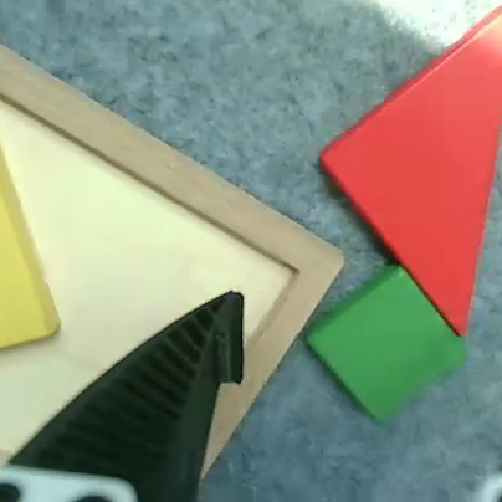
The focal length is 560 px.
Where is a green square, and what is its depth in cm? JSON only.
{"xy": [387, 342], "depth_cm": 16.5}
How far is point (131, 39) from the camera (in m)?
0.156
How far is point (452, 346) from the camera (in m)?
0.166
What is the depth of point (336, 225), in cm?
16.9
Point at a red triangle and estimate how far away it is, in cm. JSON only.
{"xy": [431, 153], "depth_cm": 15.4}
